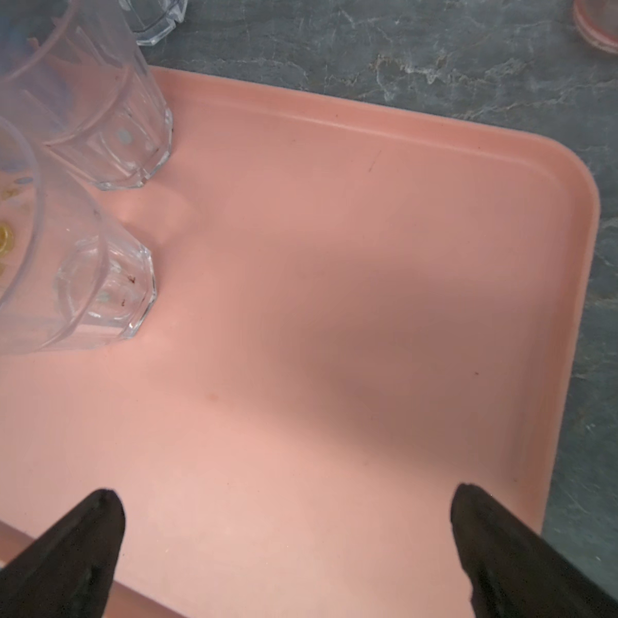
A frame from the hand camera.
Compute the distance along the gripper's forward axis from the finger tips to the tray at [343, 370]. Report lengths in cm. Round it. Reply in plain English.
Something like 8 centimeters.

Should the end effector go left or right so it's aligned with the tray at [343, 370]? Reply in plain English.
right

